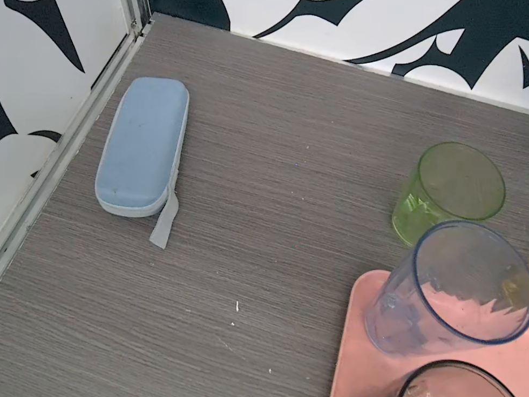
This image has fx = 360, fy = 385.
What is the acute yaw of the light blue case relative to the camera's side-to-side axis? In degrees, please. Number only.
89
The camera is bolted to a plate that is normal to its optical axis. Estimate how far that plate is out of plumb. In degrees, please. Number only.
58
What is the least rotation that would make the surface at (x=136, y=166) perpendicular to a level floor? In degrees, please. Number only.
86
